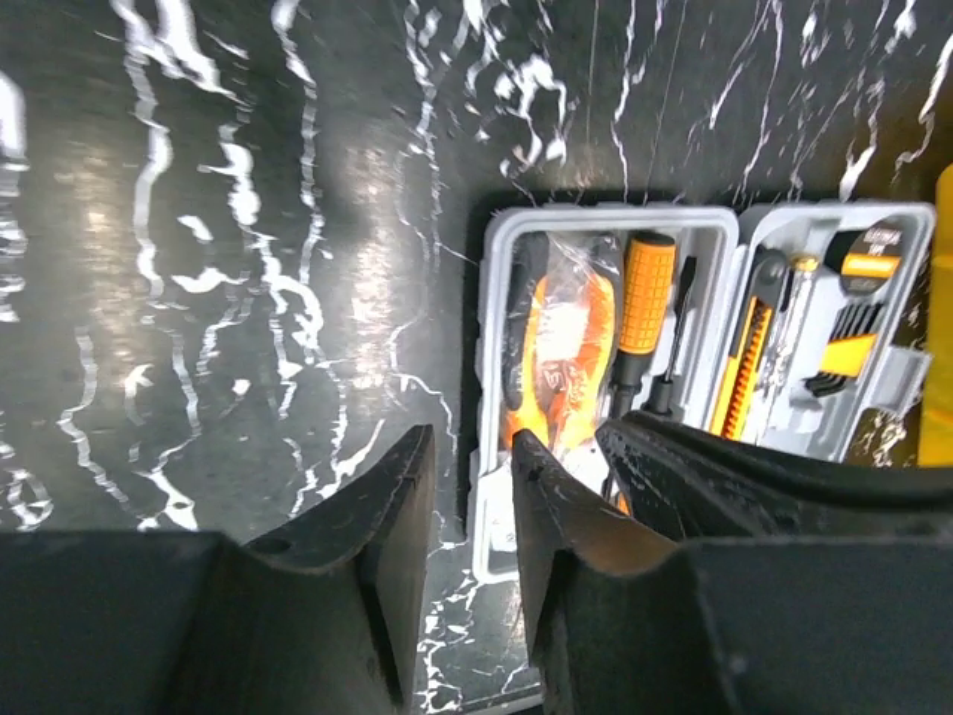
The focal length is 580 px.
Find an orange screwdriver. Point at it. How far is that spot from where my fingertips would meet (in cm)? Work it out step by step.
Where the fingertips would meet: pixel (471, 438), depth ≈ 14.9 cm
Orange screwdriver: pixel (649, 261), depth ≈ 25.8 cm
Ahead = object depth - fingertip depth = 25.8 - 14.9 = 10.9 cm
Right of the fingertips ≈ 7.8 cm
Down from the fingertips ≈ -6.4 cm
Straight-line distance = √(ahead² + right² + down²) = √(10.9² + 7.8² + (-6.4)²) = 14.9 cm
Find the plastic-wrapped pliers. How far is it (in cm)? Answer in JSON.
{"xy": [560, 425], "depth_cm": 28.0}
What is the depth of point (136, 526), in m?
0.258
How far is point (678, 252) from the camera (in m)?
0.269
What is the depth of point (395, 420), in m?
0.278
